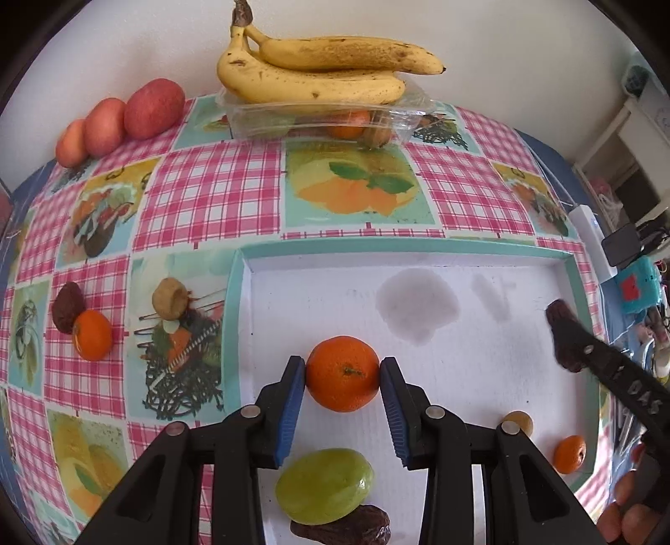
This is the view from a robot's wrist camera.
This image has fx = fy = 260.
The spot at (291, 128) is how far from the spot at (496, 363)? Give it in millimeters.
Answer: Somewhere around 239 mm.
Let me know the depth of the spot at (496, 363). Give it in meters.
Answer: Maybe 0.157 m.
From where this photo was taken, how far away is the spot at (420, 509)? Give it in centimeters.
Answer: It's about 11.9 cm away.
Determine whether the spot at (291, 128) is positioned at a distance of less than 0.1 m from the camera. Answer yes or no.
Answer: No
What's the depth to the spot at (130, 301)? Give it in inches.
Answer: Maybe 5.5 in.
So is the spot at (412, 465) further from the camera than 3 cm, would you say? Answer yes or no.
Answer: Yes
